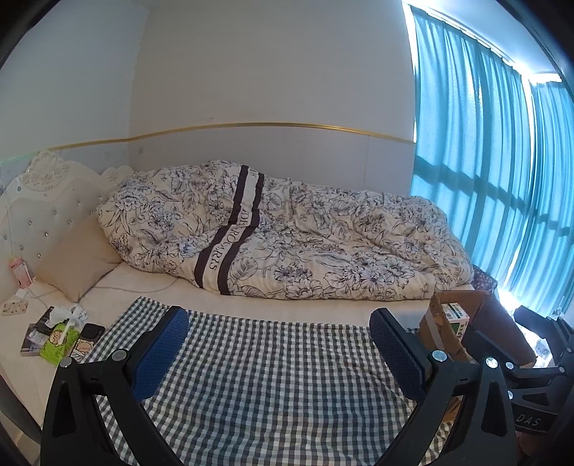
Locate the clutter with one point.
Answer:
(59, 335)

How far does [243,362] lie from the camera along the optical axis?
440mm

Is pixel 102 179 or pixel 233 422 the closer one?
pixel 233 422

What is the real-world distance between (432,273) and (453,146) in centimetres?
121.1

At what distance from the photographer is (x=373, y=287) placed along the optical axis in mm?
620

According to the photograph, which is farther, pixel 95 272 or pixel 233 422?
pixel 95 272

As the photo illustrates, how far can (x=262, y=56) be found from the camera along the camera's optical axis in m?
1.024

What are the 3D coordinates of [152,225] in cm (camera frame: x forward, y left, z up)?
(79.0, 50.7, 8.3)

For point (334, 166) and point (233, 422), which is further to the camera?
point (334, 166)

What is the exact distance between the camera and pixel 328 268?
2.211ft

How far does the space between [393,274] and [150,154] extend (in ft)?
5.531

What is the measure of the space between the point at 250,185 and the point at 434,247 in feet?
2.778

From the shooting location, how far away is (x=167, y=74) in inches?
43.57

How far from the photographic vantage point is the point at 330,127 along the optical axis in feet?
3.825

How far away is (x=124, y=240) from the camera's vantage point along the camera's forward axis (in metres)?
0.737

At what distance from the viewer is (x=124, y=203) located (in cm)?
76.0

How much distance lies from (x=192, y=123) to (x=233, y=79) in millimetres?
404

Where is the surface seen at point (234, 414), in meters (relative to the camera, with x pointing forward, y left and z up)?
(0.315, 0.080, -0.312)
